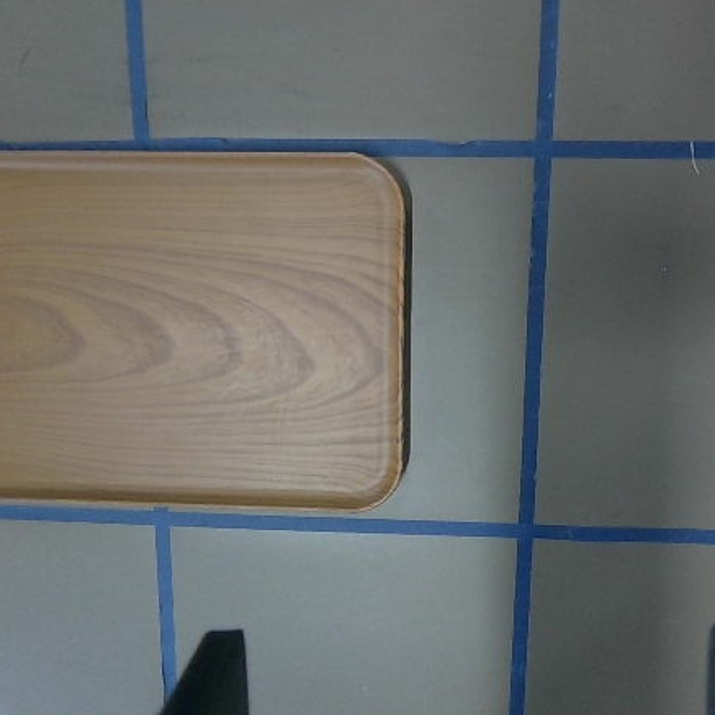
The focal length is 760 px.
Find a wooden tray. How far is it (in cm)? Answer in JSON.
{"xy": [156, 326], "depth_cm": 48.0}
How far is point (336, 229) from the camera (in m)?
0.461
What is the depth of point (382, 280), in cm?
46.5
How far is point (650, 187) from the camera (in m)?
0.447
